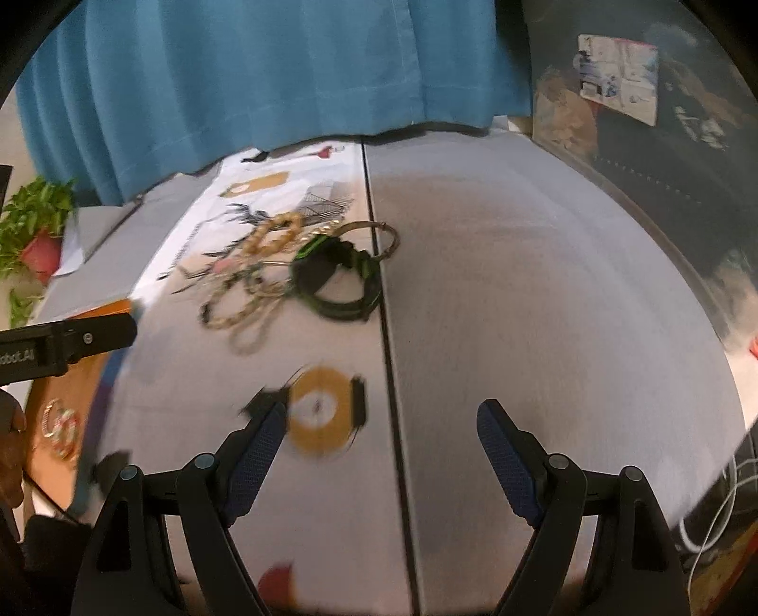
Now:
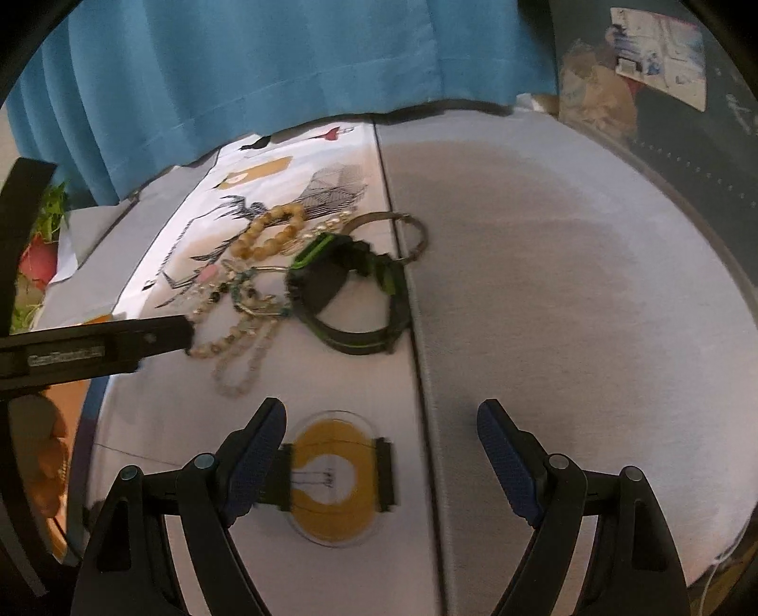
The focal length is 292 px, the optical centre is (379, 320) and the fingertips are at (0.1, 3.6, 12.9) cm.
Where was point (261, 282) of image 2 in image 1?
[268, 272]
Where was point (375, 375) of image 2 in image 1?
[354, 336]
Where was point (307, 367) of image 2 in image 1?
[304, 331]
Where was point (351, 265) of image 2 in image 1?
[339, 260]
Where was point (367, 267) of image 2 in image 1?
[351, 261]
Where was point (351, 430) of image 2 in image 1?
[335, 373]
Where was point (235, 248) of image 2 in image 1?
[245, 246]
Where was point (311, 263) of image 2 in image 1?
[310, 255]
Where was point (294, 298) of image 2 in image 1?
[295, 282]
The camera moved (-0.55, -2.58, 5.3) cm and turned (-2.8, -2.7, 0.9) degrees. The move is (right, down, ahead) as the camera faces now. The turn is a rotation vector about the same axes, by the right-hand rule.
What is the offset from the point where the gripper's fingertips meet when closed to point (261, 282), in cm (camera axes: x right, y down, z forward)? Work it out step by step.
Same point in image 1: (268, 272)
Lens distortion: small
Without the rotation = (268, 272) rotated by (2.8, 2.7, -0.9) degrees = (282, 260)
Shift in y = 260 - 282 = -22 px
Pixels from centre = 260 - 320 = -60 px
Depth = (focal length × move down - pixels from centre × move ahead) / shift = (292 × (-2.58) - (-60) × 5.3) / (-22) = (-753.36 - (-318)) / (-22) = -435.36 / (-22) = 19.8 cm
Right of the camera ≈ -8.5 cm
Down from the camera ≈ -2.8 cm
Offset = (right, down, depth) - fingertips = (-8.5, -2.8, 19.8) - (0.1, 3.6, 12.9) = (-8.6, -6.4, 6.9) cm
Is that point where the fingertips would close? no
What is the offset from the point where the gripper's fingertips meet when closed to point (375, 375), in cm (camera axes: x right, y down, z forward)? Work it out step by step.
Same point in image 1: (354, 336)
Lens distortion: small
Without the rotation = (354, 336) rotated by (2.8, 2.7, -0.9) degrees = (368, 322)
Shift in y = 322 - 375 = -53 px
Pixels from centre = 322 - 320 = 2 px
Depth = (focal length × move down - pixels from centre × move ahead) / shift = (292 × (-2.58) - 2 × 5.3) / (-53) = (-753.36 - 10.6) / (-53) = -763.96 / (-53) = 14.4 cm
Right of the camera = (x - centre x) × depth / focal length = (375 - 379) × 14.4 / 292 = -0.2 cm
Down from the camera = (y - centre y) × depth / focal length = (375 - 320) × 14.4 / 292 = 2.7 cm
Offset = (right, down, depth) - fingertips = (-0.2, 2.7, 14.4) - (0.1, 3.6, 12.9) = (-0.3, -0.9, 1.5) cm
Is that point where the fingertips would close? no
